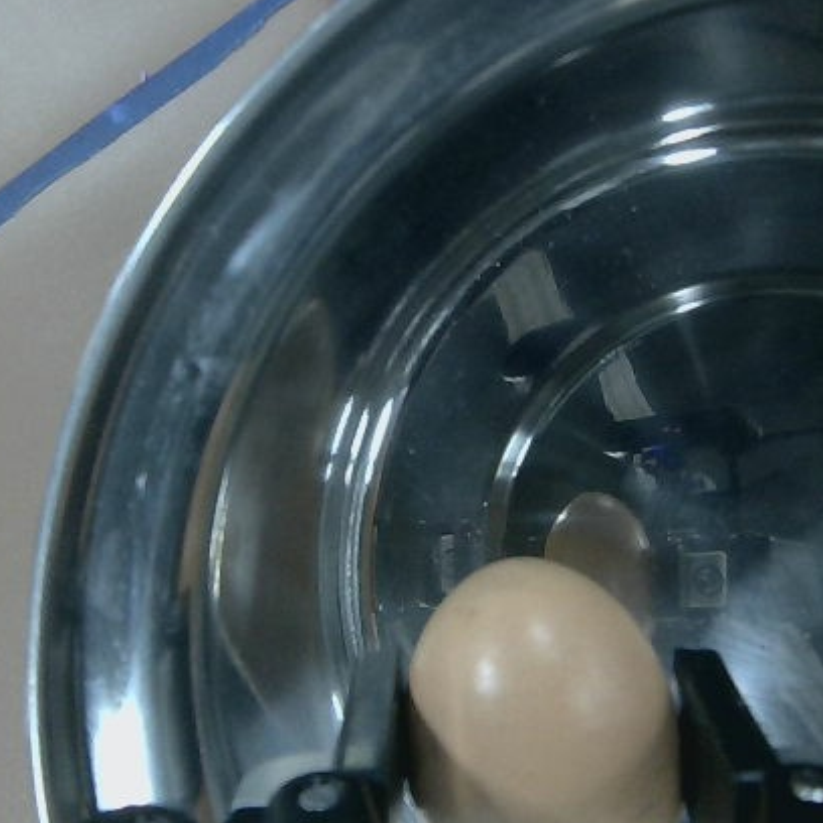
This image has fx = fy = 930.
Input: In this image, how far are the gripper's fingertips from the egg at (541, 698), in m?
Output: Around 0.030 m, I'd say.
